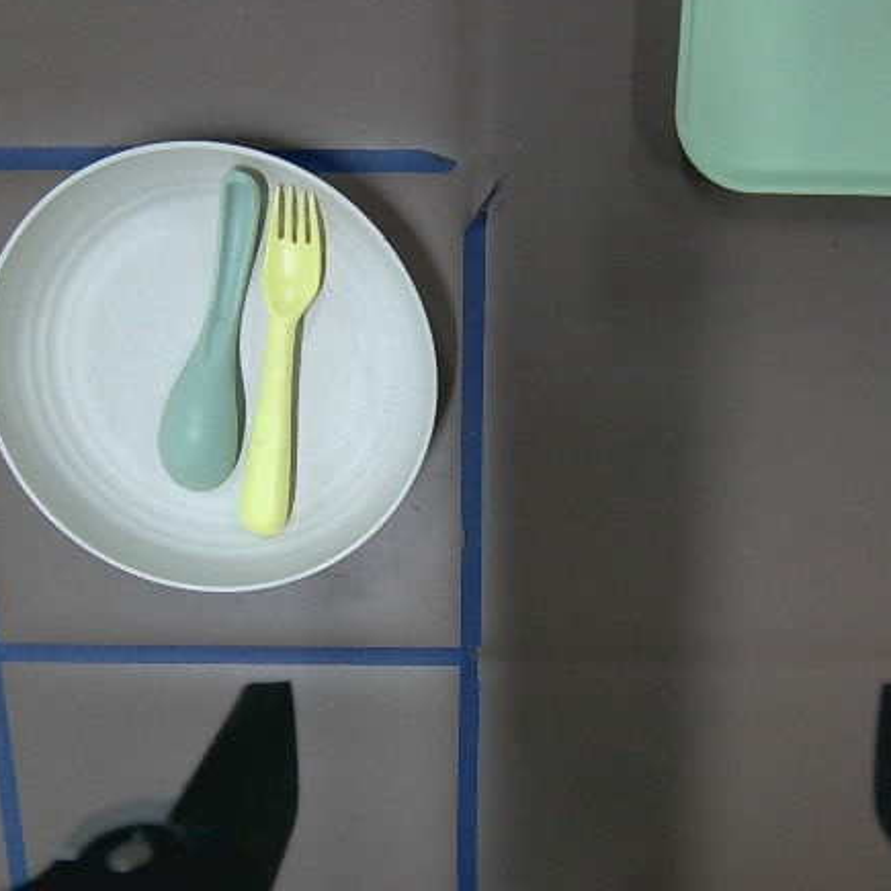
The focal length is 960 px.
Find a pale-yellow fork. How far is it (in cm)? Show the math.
Pixel: (279, 390)
Edge pixels: (258, 533), (304, 188)
Span in pixels = sqrt((304 - 258)^2 + (533 - 188)^2) = 348 px
Physical span: about 16.2 cm
Distance from the camera = focal length * physical span / span in pixels = 960 * 16.2 / 348 = 44.7 cm
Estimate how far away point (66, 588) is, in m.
0.479
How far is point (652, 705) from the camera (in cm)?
49.3
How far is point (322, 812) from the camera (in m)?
0.509
